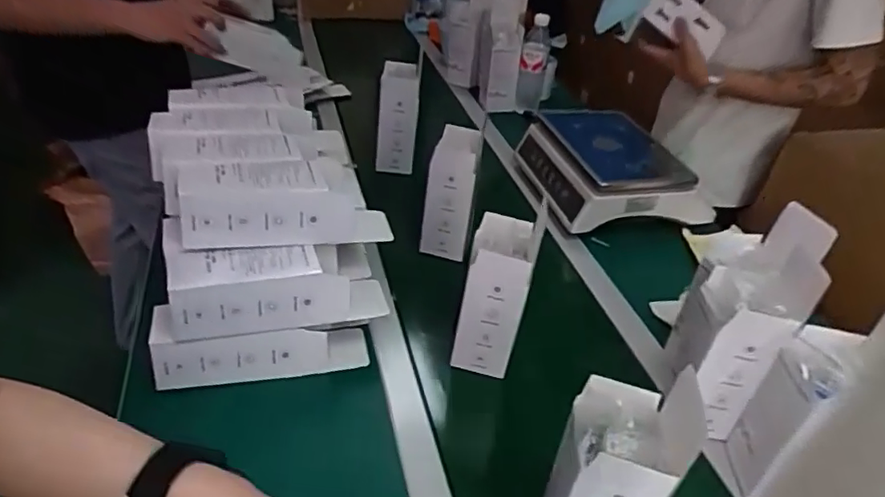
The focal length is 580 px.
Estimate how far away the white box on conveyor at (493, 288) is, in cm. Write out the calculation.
Endpoints: (543, 197), (498, 378)
Physical size ≈ 23.3 cm
Size in pixels = √((543 - 498)² + (378 - 197)²) = 187 px
Depth = focal length × physical size / size in pixels = 580 × 23.3 / 187 = 72.3 cm
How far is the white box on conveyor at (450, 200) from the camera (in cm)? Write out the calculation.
Endpoints: (459, 126), (441, 257)
Physical size ≈ 20.8 cm
Size in pixels = √((459 - 441)² + (257 - 126)²) = 132 px
Depth = focal length × physical size / size in pixels = 580 × 20.8 / 132 = 91.4 cm
